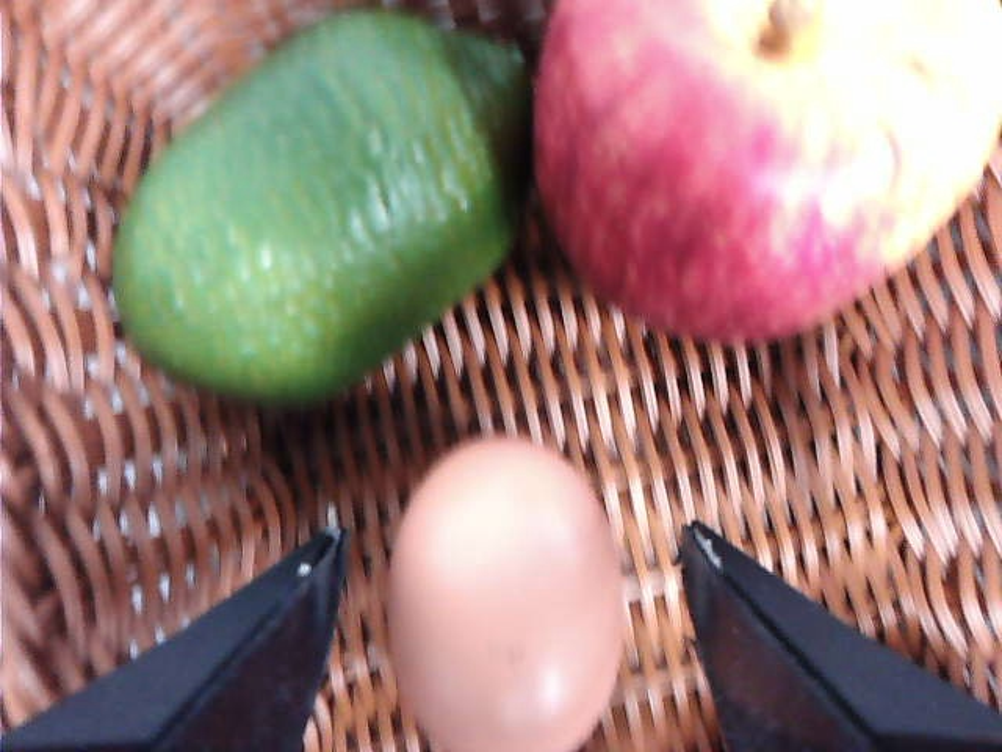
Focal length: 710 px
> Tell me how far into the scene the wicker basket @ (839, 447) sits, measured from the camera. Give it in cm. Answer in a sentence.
Looking through the camera, the wicker basket @ (839, 447) is about 15.5 cm away.
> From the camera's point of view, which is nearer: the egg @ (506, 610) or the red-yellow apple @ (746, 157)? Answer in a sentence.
From the camera's viewpoint, the closer of the egg @ (506, 610) and the red-yellow apple @ (746, 157) is the red-yellow apple.
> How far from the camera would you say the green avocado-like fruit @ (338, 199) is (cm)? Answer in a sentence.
Measured from the camera, the green avocado-like fruit @ (338, 199) is 10.8 cm away.
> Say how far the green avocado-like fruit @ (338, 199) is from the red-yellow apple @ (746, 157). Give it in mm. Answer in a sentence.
Taking depth into account, the green avocado-like fruit @ (338, 199) and the red-yellow apple @ (746, 157) are 59 mm apart.
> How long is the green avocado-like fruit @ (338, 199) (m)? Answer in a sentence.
The longest measurement of the green avocado-like fruit @ (338, 199) is around 0.086 m.
